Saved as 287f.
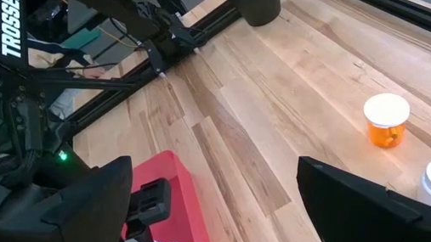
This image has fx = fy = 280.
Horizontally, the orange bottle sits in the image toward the right.
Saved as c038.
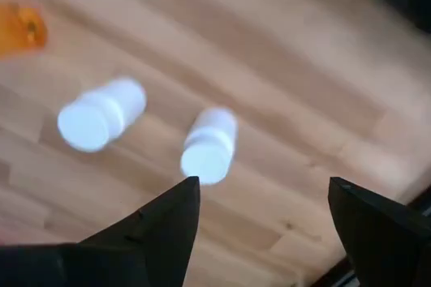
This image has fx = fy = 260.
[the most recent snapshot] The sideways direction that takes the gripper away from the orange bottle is right.
